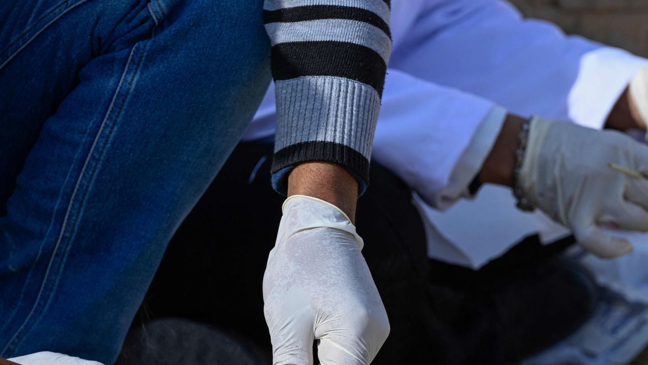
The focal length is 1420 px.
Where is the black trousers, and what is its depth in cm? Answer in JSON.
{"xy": [409, 286], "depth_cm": 152.8}
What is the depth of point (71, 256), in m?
1.141
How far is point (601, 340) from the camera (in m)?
1.864
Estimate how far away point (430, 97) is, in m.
1.559
